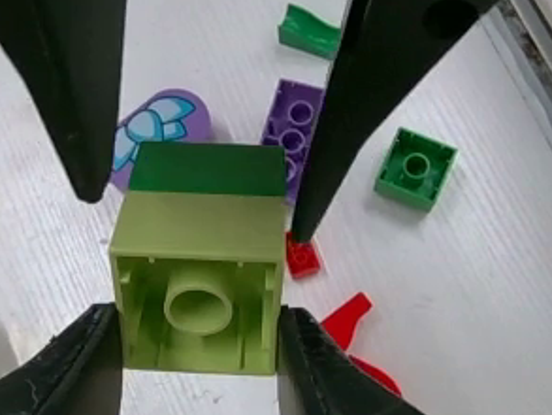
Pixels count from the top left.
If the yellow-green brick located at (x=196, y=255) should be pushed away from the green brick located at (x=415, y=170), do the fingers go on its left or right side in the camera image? right
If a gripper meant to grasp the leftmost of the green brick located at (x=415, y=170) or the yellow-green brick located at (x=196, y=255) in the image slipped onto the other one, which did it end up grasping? the green brick
